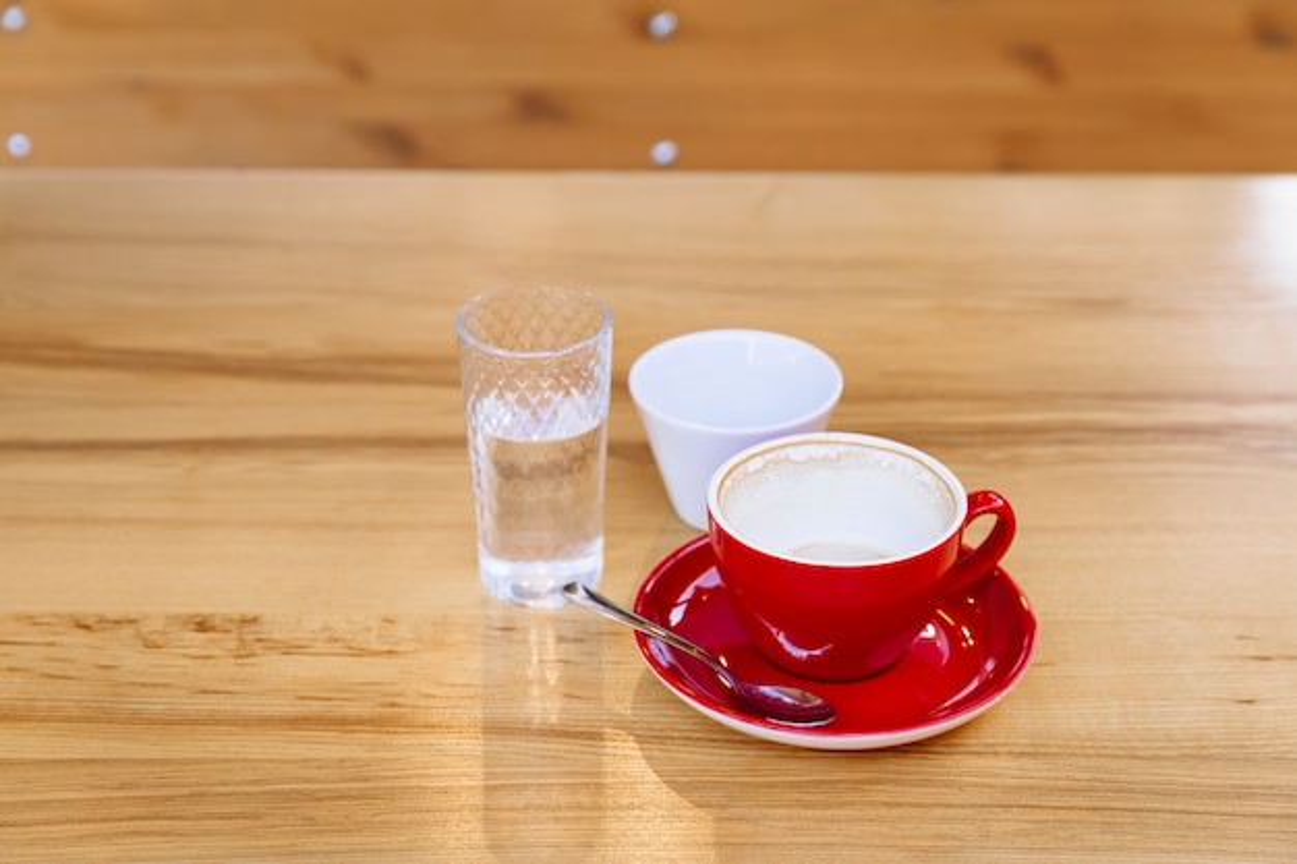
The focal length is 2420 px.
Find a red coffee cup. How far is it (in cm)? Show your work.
Position in the image: (844, 545)
Opposite edges: (715, 554), (1010, 537)
Span in pixels = √((1010 - 715)² + (554 - 537)²) = 295 px
Actual span ≈ 10.7 cm
Depth = focal length · actual span / span in pixels = 2420 · 10.7 / 295 = 87.8 cm
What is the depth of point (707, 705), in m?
0.85
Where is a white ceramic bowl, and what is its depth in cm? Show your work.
Position in the image: (726, 402)
Opposite edges: (649, 440), (827, 355)
Span in pixels = √((827 - 649)² + (440 - 355)²) = 197 px
Actual span ≈ 8.4 cm
Depth = focal length · actual span / span in pixels = 2420 · 8.4 / 197 = 103.2 cm
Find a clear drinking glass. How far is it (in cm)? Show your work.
Position in the image: (535, 436)
Opposite edges: (535, 286), (539, 606)
Span in pixels = √((539 - 535)² + (606 - 286)²) = 320 px
Actual span ≈ 12.3 cm
Depth = focal length · actual span / span in pixels = 2420 · 12.3 / 320 = 93.0 cm
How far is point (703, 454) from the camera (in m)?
0.96
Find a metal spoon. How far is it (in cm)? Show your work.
Position in the image: (740, 690)
Opposite edges: (564, 587), (823, 724)
Span in pixels = √((823 - 564)² + (724 - 587)²) = 293 px
Actual span ≈ 10.5 cm
Depth = focal length · actual span / span in pixels = 2420 · 10.5 / 293 = 86.7 cm
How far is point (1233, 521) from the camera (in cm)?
98.9
